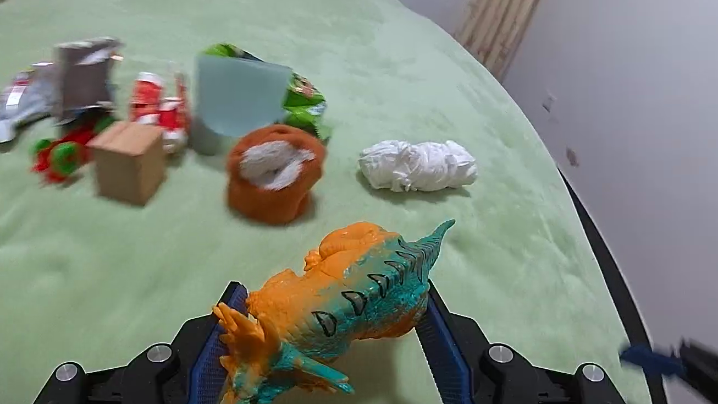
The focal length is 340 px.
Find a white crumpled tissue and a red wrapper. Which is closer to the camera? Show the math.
White crumpled tissue: at (418, 165), depth: about 22.2 cm
Red wrapper: at (159, 105), depth: about 19.8 cm
Compare the depths: 19.8 < 22.2
Answer: red wrapper
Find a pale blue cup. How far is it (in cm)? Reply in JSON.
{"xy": [236, 102], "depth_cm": 19.2}
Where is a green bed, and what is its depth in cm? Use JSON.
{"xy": [55, 278], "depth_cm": 12.2}
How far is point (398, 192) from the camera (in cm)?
24.2
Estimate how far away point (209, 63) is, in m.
0.175
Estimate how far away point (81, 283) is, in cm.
12.7
